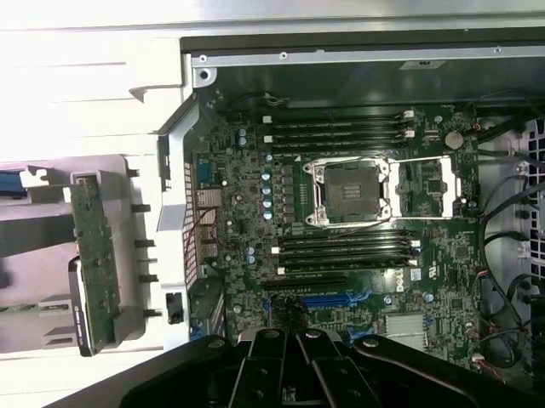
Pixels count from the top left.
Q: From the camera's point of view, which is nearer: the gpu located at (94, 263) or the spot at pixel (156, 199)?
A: spot at pixel (156, 199)
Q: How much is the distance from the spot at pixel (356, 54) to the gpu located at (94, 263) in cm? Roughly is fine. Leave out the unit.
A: 28
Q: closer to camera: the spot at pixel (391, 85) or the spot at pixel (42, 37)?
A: spot at pixel (391, 85)
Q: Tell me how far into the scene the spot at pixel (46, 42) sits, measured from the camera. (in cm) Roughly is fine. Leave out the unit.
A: 36
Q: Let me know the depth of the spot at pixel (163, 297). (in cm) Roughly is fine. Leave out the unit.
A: 21
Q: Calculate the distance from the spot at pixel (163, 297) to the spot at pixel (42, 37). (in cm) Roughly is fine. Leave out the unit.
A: 34
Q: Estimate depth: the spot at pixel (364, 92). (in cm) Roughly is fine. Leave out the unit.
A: 31
